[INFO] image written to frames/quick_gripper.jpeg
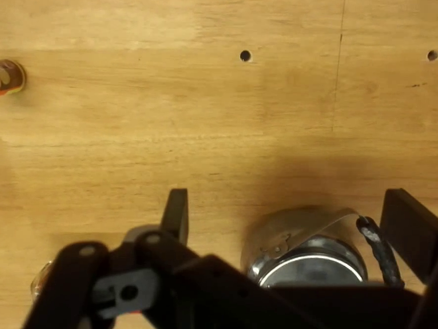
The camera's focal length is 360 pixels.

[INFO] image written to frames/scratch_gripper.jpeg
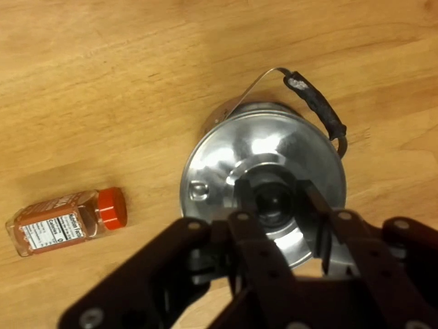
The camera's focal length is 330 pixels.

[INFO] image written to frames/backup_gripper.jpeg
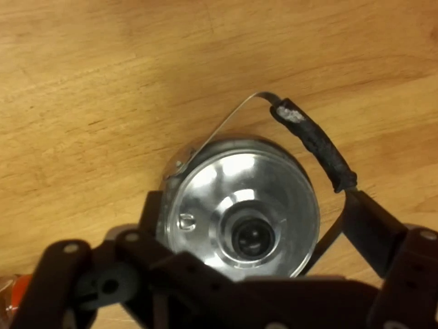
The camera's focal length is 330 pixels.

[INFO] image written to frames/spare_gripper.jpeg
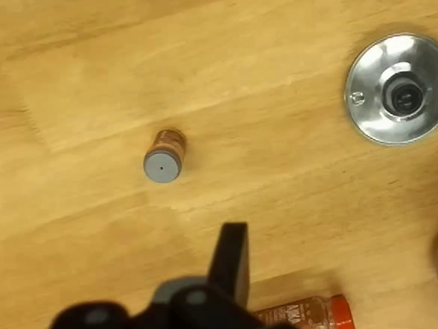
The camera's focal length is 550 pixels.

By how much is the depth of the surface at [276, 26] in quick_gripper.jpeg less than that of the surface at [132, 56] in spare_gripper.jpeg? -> 5.9in.
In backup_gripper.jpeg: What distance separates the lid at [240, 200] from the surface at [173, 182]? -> 1.7in.
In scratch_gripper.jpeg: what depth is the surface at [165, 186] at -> 14.8in.
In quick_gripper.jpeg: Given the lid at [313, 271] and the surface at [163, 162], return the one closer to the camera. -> The lid at [313, 271].
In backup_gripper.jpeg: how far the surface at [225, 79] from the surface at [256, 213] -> 4.5in.
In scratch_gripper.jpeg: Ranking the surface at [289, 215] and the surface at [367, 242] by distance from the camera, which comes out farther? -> The surface at [289, 215].
